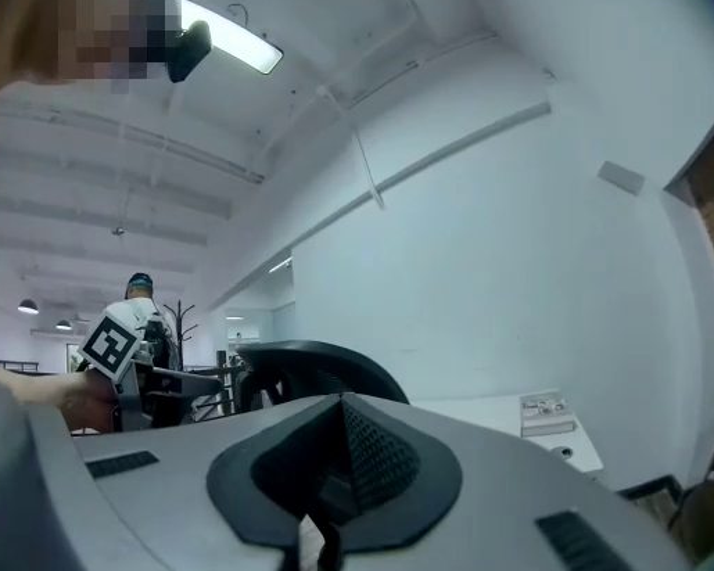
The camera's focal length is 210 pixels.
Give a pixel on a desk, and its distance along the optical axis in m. 506,416, 0.64 m
